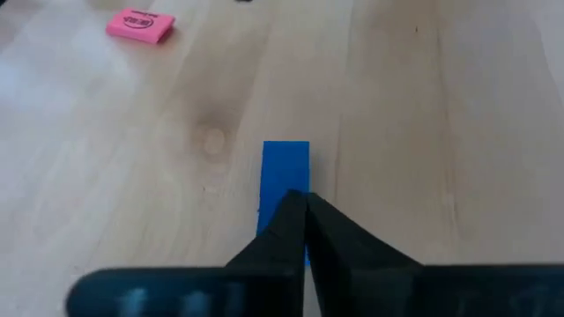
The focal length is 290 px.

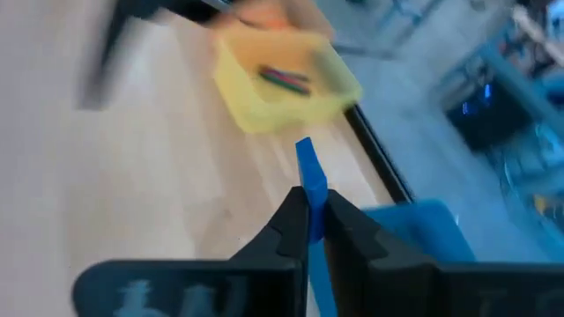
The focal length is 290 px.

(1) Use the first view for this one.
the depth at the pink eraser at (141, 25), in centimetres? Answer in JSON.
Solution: {"estimate_cm": 16.5}
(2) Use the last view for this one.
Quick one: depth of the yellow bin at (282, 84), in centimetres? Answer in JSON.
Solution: {"estimate_cm": 43.8}
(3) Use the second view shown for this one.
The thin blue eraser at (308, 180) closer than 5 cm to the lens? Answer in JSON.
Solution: {"estimate": false}
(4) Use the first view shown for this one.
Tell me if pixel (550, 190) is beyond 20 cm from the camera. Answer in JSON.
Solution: {"estimate": false}
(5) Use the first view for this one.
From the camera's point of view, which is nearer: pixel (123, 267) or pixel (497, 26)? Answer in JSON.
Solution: {"estimate": "pixel (123, 267)"}
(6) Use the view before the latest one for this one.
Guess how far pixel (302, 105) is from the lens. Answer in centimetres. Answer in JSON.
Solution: {"estimate_cm": 12.4}
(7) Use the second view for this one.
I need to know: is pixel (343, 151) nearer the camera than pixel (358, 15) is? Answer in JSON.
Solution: {"estimate": true}
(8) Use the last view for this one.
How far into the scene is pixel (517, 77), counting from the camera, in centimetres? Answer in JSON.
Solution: {"estimate_cm": 220.6}
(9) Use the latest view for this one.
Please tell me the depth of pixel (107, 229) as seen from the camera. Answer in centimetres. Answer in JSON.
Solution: {"estimate_cm": 23.4}
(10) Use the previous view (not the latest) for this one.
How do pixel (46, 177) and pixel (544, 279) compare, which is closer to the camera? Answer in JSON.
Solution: {"estimate": "pixel (544, 279)"}
